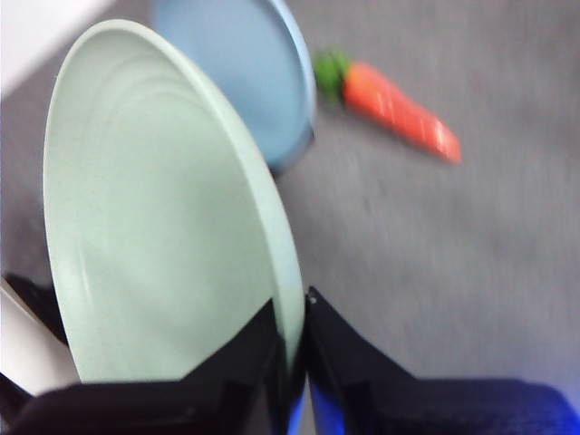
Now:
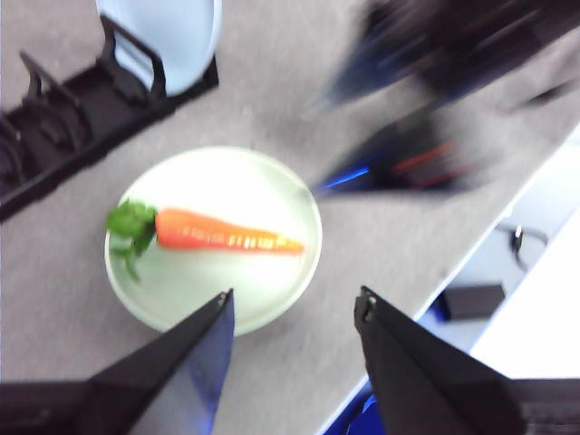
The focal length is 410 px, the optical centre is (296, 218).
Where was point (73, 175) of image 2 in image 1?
hidden
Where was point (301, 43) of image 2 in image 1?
[397, 54]
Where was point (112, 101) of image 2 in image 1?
hidden
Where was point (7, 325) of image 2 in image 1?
out of view
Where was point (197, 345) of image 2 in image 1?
on the gripper
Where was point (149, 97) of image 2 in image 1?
hidden
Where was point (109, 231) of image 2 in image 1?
hidden
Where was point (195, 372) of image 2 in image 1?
on the gripper
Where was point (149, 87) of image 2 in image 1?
hidden
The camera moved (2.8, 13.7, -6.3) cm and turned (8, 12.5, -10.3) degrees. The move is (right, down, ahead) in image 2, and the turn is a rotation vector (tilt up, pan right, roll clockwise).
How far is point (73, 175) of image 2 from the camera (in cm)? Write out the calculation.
In image 1: hidden, so can't triangulate
Depth by eye ≈ 44.5 cm
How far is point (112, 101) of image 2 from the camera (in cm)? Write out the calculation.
In image 1: hidden, so can't triangulate
Depth by eye ≈ 48.9 cm
